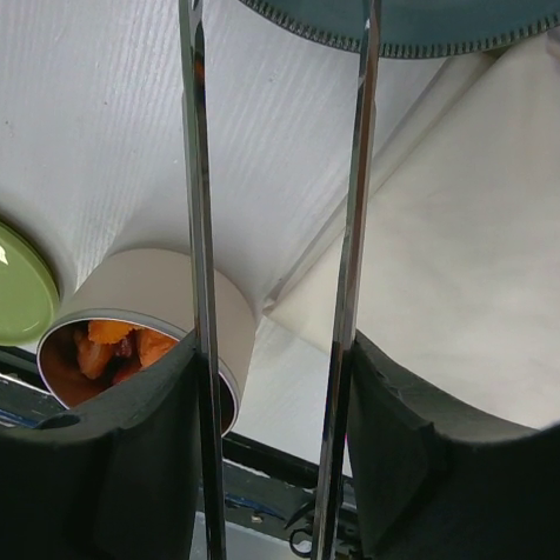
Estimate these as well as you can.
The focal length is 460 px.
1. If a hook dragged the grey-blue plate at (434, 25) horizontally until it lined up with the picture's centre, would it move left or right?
left
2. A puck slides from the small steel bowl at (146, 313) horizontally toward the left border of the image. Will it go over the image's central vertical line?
no
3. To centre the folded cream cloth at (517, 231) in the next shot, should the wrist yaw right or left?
right
